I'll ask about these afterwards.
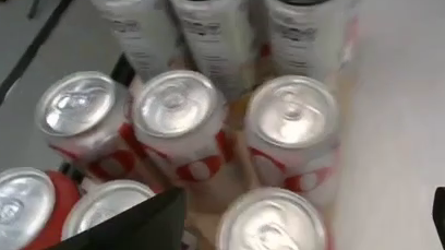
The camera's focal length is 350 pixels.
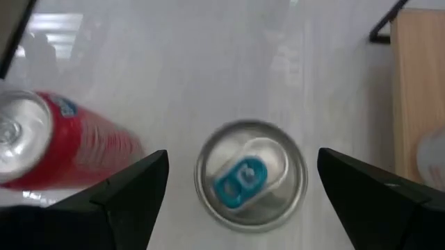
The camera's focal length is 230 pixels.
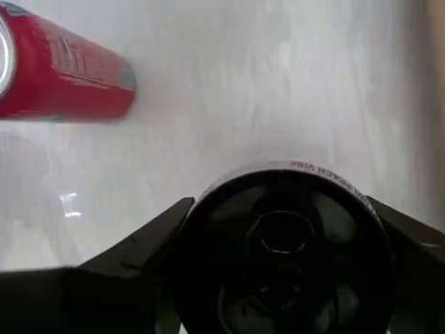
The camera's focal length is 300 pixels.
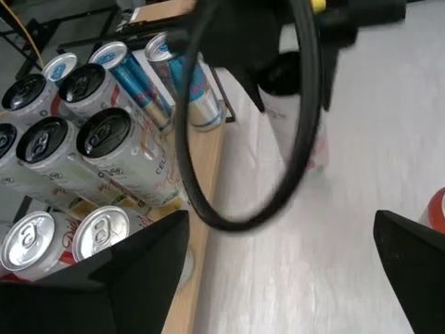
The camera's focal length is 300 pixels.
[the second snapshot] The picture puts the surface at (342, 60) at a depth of 0.260m.
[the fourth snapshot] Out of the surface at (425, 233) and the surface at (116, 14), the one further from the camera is the surface at (116, 14).
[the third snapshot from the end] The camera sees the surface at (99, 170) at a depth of 0.164m.
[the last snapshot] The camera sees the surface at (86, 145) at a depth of 0.274m.
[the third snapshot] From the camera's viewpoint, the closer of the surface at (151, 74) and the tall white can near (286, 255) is the tall white can near (286, 255).
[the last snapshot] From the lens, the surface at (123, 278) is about 0.066m away.
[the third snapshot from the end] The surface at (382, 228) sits 0.070m from the camera.
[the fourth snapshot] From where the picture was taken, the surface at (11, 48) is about 3.023m away.
